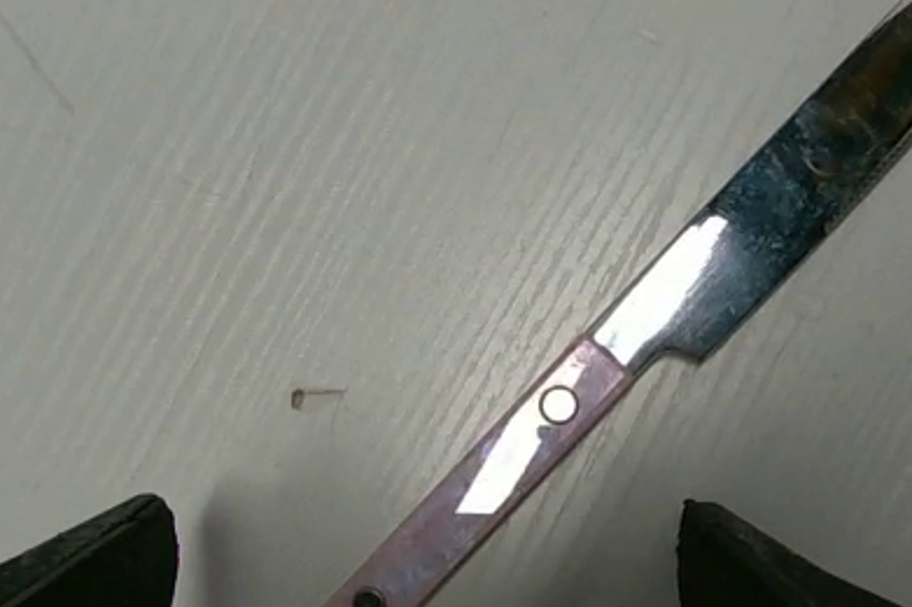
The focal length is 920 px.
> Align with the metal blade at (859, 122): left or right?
Right
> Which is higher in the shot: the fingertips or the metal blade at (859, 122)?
The metal blade at (859, 122)
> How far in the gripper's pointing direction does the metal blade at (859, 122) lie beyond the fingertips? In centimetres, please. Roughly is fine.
5 centimetres
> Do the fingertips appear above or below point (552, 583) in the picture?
Above
